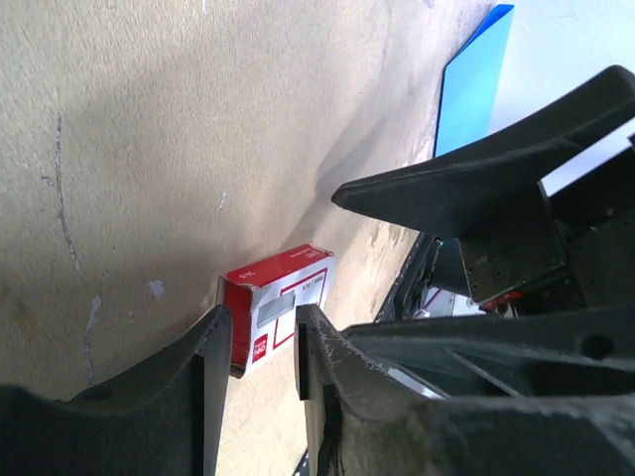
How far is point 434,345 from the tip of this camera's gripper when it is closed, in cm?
5.9

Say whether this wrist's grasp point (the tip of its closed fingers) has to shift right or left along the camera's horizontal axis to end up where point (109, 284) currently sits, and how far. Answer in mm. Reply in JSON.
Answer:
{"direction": "left", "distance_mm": 38}

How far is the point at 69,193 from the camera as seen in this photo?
0.304 ft

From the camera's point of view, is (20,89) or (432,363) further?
(432,363)

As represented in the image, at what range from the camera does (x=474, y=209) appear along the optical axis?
208 mm

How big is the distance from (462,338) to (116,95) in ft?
0.417

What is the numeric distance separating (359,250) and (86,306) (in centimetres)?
21.4

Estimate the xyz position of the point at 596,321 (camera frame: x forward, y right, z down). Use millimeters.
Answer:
(136, 86, 26)

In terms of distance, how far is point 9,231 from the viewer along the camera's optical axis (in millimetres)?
82

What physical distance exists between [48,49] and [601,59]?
66.8 cm

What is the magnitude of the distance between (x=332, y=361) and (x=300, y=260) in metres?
0.098

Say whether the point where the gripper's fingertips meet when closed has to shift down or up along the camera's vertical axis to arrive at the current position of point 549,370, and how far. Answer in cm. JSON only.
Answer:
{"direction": "down", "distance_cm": 2.2}

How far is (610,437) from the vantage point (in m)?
0.032

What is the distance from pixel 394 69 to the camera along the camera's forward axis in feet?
0.873

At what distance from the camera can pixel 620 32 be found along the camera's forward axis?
0.541m

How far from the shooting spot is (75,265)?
0.099 m

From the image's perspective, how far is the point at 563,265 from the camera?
0.179 meters

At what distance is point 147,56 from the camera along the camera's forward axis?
10.2 cm

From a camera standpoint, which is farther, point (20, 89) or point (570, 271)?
point (570, 271)

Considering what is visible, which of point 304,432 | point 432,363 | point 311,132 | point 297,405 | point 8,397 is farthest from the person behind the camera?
point 304,432

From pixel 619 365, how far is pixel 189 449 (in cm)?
12.4

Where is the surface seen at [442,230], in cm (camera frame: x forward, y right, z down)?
(22.2, 6.3, -0.4)

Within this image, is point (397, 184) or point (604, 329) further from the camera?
point (397, 184)

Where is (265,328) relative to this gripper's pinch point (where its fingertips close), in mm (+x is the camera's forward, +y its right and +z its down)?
(18, -3, 9)

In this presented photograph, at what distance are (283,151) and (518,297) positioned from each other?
0.127 meters

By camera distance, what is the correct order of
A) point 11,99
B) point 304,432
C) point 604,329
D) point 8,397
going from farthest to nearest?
point 304,432
point 604,329
point 11,99
point 8,397

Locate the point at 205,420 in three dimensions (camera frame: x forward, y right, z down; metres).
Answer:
(0.093, -0.025, 0.041)
